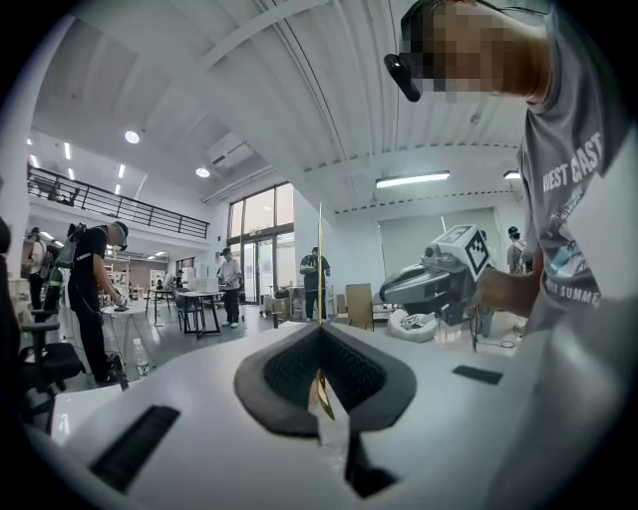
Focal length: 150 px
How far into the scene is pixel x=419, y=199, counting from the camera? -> About 329.5 cm
